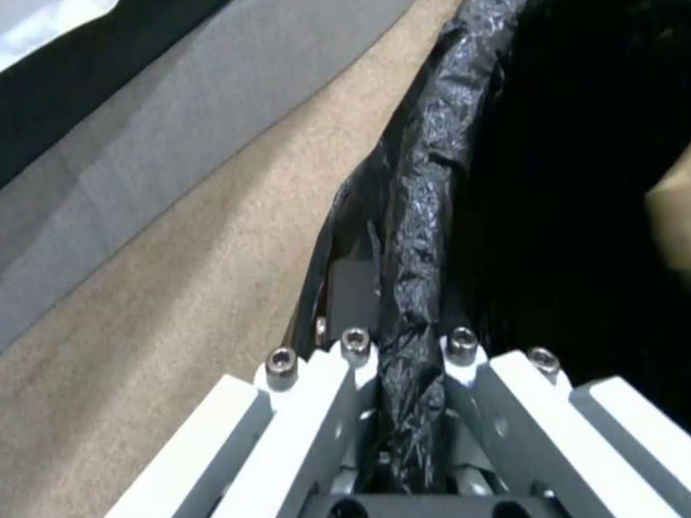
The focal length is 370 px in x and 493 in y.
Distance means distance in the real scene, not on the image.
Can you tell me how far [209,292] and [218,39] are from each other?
0.244 metres

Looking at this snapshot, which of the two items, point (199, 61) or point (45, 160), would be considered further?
point (199, 61)

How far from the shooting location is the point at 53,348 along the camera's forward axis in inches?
17.21

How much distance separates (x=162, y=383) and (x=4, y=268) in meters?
0.181

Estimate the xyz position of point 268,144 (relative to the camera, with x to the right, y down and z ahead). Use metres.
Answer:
(-0.126, -0.143, 0.611)

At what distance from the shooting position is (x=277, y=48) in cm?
55.4

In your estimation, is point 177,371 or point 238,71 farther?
point 238,71

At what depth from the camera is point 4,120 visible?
282mm

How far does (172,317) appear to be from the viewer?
18.31 inches

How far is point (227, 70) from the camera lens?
1.645ft

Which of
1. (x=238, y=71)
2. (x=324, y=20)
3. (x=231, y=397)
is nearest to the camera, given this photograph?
(x=231, y=397)

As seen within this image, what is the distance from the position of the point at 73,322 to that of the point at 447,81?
50.5 cm

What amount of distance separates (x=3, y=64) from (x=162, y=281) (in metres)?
0.269

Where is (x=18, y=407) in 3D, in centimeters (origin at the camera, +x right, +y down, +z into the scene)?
(-35.7, 12.2, 40.7)

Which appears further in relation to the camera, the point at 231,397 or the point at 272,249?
the point at 272,249

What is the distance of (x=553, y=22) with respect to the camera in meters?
0.146

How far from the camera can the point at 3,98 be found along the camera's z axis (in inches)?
10.86

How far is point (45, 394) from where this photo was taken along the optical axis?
1.358 feet

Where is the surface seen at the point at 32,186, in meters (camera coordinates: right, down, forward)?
(-0.314, -0.054, 0.370)

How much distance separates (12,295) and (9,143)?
0.179 meters

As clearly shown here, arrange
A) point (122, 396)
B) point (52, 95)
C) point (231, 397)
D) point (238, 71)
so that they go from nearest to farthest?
point (231, 397) → point (52, 95) → point (122, 396) → point (238, 71)

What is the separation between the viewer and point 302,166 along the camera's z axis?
59.3 centimetres

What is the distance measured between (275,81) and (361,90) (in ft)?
0.590
